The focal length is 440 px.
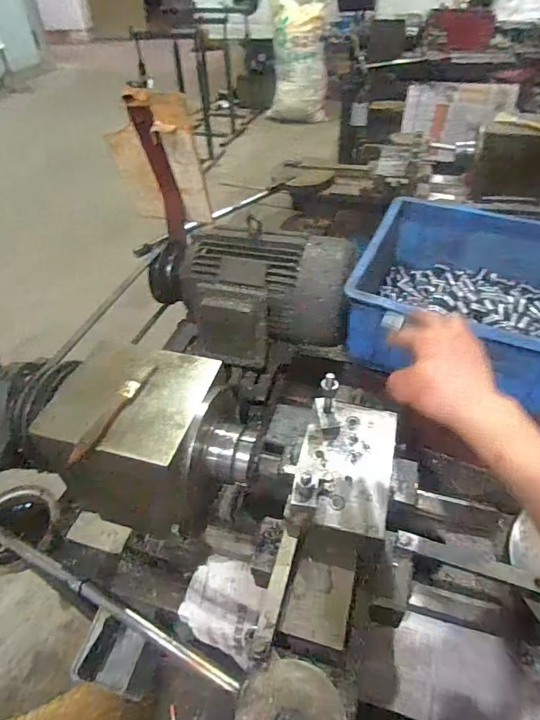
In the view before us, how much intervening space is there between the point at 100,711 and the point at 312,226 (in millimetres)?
1446

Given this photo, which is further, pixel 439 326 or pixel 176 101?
pixel 176 101

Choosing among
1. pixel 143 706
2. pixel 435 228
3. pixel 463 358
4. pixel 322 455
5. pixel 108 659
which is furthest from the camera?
pixel 143 706

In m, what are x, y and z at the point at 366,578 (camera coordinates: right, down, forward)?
(0.110, 0.250, 0.506)

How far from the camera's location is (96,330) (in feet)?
4.401

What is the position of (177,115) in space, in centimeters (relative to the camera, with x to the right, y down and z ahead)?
(-17.5, -46.1, 83.5)

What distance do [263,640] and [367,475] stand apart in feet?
0.703

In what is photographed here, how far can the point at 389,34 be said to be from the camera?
7.637ft

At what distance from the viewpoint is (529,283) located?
80.0 cm

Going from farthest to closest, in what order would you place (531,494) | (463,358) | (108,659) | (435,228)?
(435,228)
(108,659)
(463,358)
(531,494)

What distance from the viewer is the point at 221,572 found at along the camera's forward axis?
0.634 m

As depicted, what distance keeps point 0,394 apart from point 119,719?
40.65 inches

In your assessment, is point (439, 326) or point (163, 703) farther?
point (163, 703)

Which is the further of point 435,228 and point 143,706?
point 143,706

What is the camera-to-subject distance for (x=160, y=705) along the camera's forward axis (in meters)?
1.147

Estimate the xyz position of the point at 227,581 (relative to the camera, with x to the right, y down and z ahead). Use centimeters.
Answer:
(-6.0, 31.4, 63.0)

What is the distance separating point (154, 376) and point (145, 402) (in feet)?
0.139

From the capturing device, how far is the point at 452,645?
56.1cm

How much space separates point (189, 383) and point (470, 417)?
12.20 inches

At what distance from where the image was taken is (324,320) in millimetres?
759

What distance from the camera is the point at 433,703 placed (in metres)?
0.549

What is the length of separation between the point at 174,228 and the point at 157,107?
275mm

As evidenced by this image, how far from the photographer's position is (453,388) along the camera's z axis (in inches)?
15.26
